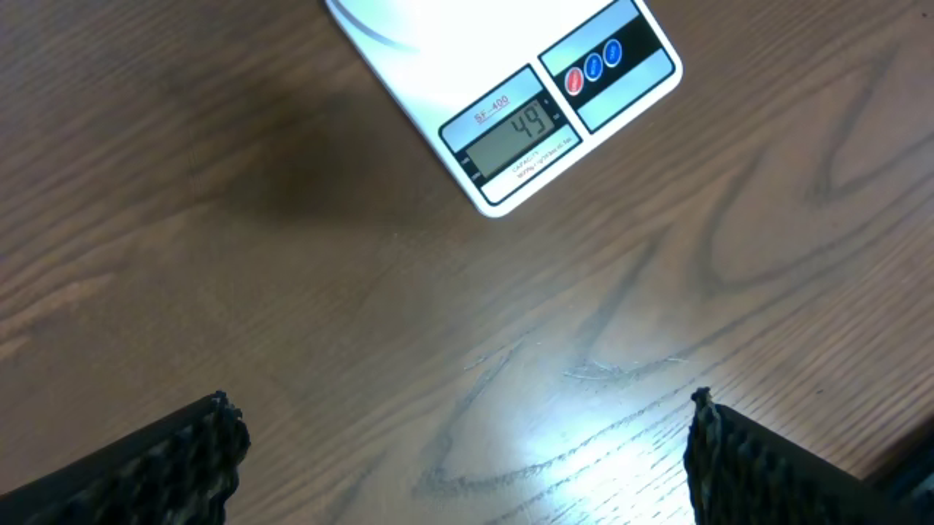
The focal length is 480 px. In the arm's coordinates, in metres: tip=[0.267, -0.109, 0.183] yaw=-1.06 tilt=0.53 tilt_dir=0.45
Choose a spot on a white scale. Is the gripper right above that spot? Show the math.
White scale: at (520, 78)
Where the gripper would land: (456, 343)
Gap right in the picture ≈ 0.035 m
Gap up in the picture ≈ 0.154 m
Picture right, in the arm's axes = (cos(yaw), sin(yaw)) = (cos(-1.06), sin(-1.06)) = (0.489, -0.872)
Picture up, in the arm's axes = (-sin(yaw), cos(yaw)) = (0.872, 0.489)
Move = gap right × picture right + gap up × picture up = 0.035 × (0.489, -0.872) + 0.154 × (0.872, 0.489) = (0.151, 0.045) m
New position = tip + move = (0.267, -0.109) + (0.151, 0.045) = (0.418, -0.064) m
Distance to move = √(0.151² + 0.045²) = 0.158 m
Lined up (within 0.02 m)? 0.158 ≥ 0.02, so no
